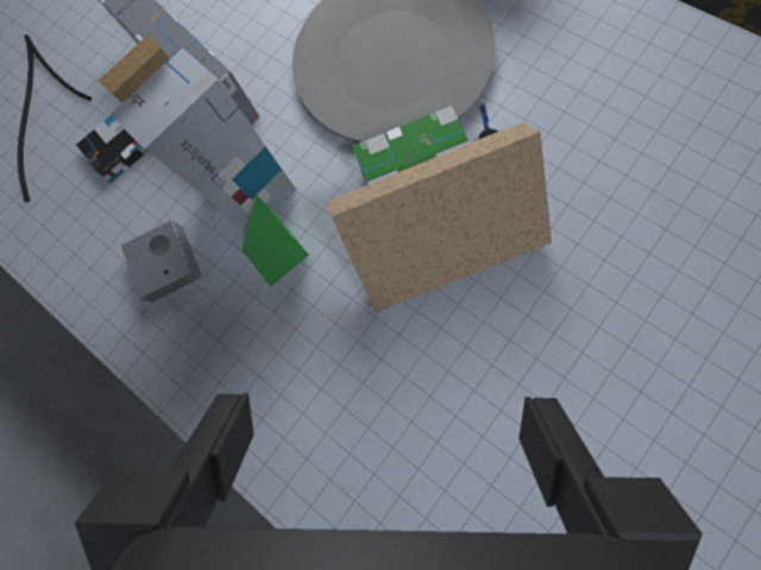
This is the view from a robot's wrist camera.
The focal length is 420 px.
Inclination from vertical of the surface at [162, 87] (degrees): 90
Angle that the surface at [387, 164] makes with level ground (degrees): 0
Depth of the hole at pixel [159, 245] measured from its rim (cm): 1.2
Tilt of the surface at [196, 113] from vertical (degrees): 0
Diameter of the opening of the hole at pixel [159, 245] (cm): 2.3
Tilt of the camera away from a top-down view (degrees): 14
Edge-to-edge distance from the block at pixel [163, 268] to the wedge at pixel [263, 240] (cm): 4.8
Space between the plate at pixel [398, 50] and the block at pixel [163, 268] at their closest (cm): 17.9
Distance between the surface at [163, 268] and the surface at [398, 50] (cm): 33.5
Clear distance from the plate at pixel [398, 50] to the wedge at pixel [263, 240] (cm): 10.5
